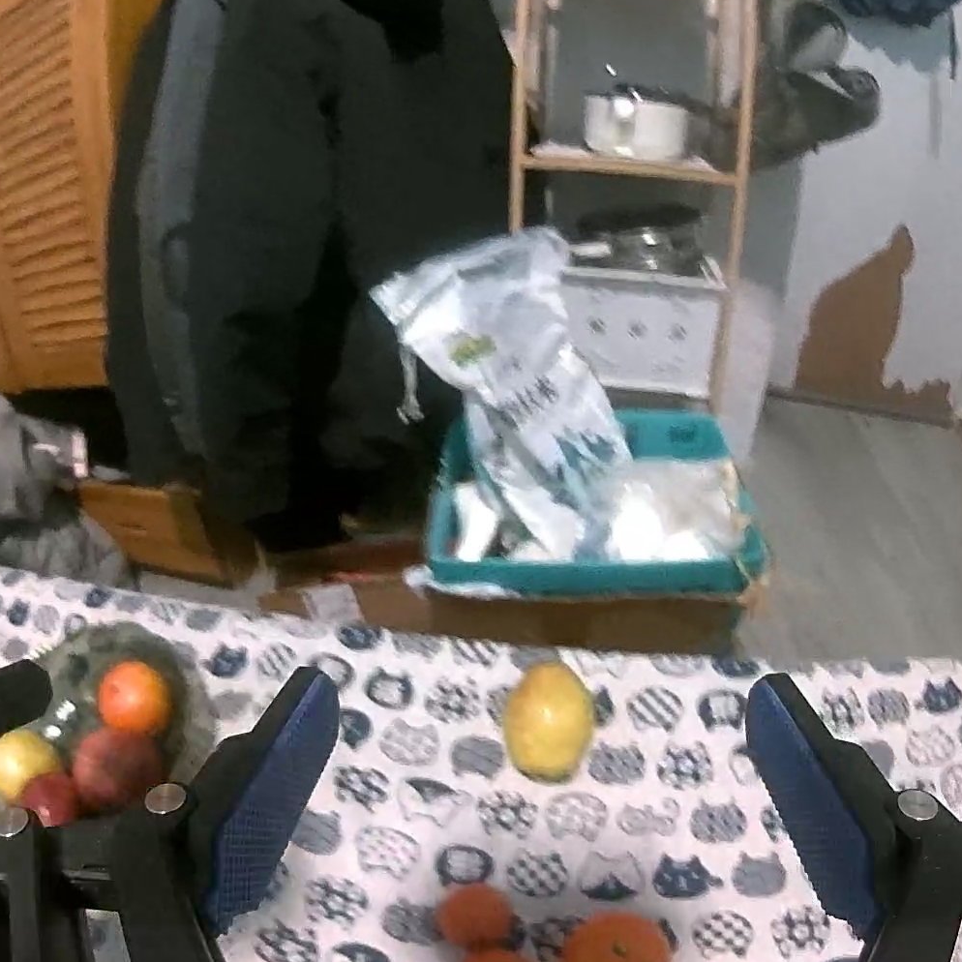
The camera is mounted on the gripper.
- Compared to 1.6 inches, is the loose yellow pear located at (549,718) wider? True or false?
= True.
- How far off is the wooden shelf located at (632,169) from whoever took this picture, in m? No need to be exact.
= 0.66
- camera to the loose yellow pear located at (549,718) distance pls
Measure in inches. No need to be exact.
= 15
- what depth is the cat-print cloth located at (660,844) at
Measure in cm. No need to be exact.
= 37
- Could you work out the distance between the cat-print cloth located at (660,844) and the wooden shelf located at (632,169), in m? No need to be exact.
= 0.74
